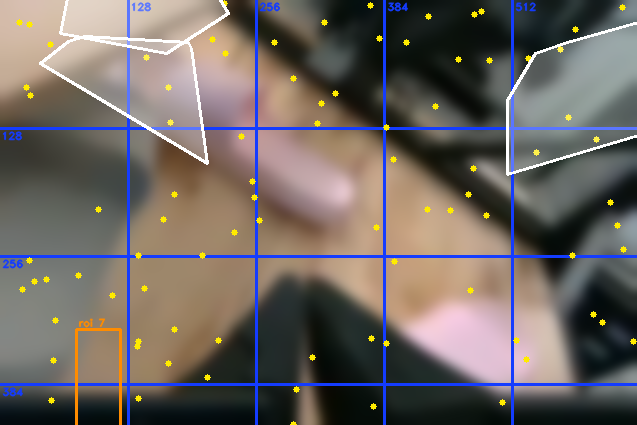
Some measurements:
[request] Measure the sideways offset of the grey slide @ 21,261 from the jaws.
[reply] 150 millimeters left
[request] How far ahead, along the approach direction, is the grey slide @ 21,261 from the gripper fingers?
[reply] 153 millimeters
